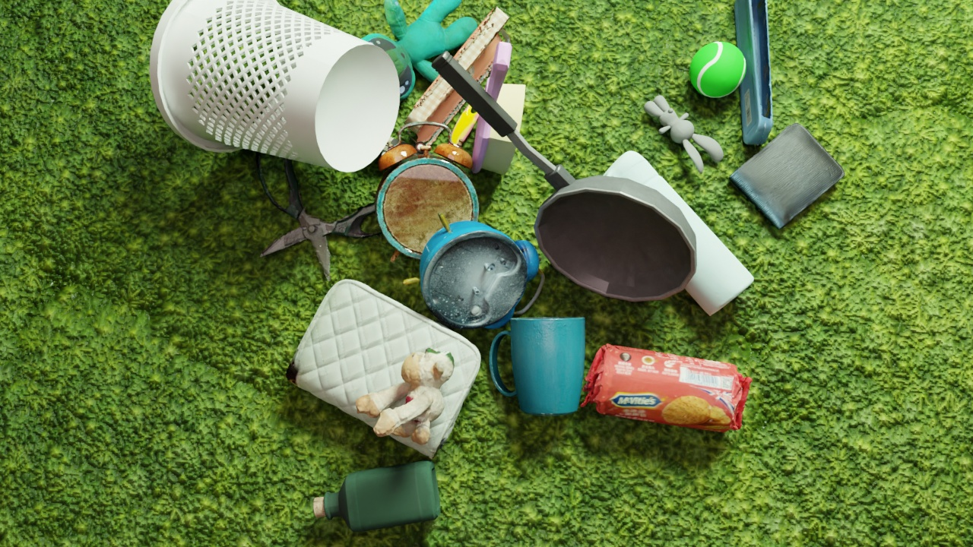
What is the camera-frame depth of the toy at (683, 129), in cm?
84.9
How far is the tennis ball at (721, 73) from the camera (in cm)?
84.6
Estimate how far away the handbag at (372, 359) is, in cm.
77.7
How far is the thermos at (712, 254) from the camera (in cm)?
80.4
